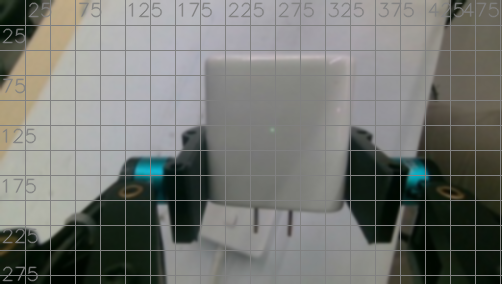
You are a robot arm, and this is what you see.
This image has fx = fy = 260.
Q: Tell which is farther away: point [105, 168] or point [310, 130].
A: point [105, 168]
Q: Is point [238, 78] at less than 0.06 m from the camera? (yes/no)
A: No.
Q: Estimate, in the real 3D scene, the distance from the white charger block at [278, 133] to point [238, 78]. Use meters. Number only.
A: 0.024
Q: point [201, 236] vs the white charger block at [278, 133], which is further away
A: point [201, 236]
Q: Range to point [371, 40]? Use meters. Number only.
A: 0.341
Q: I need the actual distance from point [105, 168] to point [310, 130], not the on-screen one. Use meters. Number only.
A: 0.324
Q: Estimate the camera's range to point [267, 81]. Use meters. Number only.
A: 0.087
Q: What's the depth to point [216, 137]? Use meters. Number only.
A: 0.094
